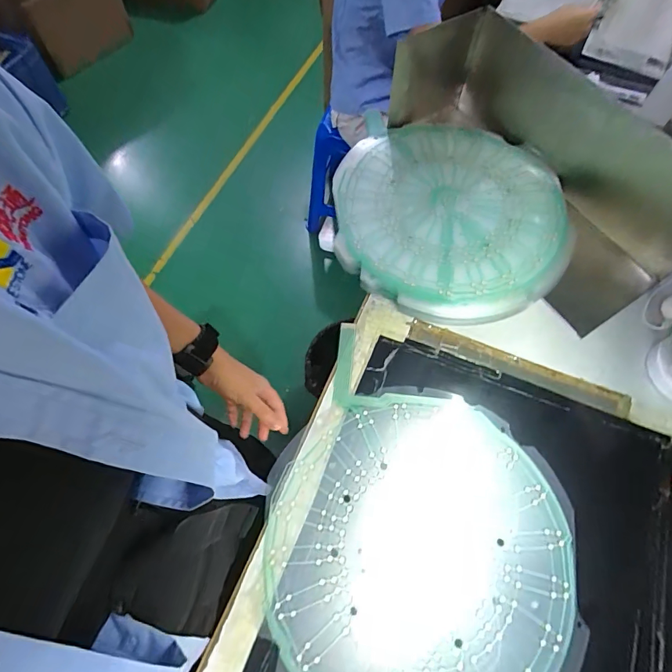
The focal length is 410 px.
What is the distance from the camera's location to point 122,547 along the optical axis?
28.1 centimetres

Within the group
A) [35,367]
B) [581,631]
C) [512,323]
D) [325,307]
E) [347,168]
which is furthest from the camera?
[325,307]

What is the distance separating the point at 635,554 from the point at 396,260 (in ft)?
1.517

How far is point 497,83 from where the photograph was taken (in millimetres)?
740

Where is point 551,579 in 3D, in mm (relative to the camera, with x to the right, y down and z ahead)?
(238, 268, 456)

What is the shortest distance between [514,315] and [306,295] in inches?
47.33

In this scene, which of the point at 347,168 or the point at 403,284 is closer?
the point at 403,284

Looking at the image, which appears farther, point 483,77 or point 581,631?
point 483,77

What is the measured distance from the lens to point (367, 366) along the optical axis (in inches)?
22.33

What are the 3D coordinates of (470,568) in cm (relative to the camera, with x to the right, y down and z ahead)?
(15.0, 26.0, 46.2)

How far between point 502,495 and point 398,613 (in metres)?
0.177

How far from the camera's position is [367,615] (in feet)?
1.443

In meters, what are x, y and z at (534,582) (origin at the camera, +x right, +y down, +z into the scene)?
(0.218, 0.271, 0.454)

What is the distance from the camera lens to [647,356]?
1.854ft

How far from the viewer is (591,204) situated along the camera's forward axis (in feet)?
2.245

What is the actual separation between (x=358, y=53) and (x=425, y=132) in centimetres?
62.3

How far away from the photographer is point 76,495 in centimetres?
22.2

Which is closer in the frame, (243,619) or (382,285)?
(243,619)

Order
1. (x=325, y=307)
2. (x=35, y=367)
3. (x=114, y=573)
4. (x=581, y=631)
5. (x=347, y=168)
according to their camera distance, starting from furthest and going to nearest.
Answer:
1. (x=325, y=307)
2. (x=347, y=168)
3. (x=581, y=631)
4. (x=114, y=573)
5. (x=35, y=367)

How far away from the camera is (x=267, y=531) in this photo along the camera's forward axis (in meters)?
0.475

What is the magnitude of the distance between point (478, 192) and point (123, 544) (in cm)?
63.8

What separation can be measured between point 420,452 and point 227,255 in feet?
5.688

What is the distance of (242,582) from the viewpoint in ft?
1.494
